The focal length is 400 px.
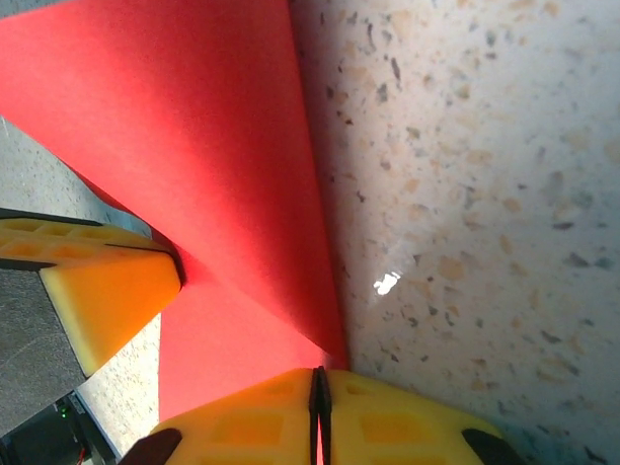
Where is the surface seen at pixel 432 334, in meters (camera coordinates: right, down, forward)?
(0.021, 0.018, 0.069)

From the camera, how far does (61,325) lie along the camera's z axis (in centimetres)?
10.8

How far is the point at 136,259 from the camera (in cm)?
12.3

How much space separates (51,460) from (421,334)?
0.502 metres

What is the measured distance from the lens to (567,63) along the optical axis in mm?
45

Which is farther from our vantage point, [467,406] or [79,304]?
[79,304]

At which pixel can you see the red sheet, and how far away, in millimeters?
(190, 125), 70 millimeters

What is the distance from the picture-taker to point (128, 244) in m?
0.134

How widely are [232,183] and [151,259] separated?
2.63 inches

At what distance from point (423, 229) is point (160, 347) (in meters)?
0.148

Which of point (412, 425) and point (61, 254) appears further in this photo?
point (61, 254)

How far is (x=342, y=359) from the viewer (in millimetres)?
86

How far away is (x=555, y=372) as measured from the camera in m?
0.055

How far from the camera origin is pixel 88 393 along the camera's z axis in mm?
391

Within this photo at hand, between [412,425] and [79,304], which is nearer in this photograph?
[412,425]

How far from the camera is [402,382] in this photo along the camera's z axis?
7.7 cm

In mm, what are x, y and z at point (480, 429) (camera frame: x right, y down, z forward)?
(27, 31, 62)

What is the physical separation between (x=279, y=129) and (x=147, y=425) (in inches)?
9.68
